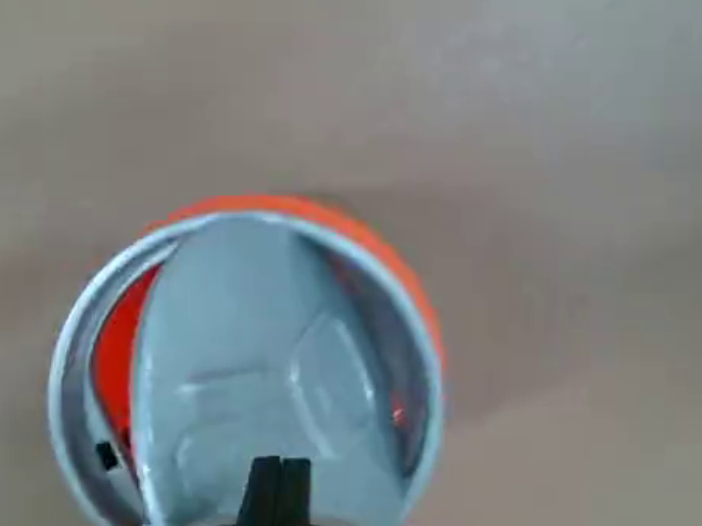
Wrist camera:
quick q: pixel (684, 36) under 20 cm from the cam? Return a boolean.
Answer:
False
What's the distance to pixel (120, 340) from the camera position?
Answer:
The z-distance from the camera to pixel (120, 340) is 24.1 cm.
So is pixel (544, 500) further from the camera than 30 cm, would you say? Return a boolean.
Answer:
True
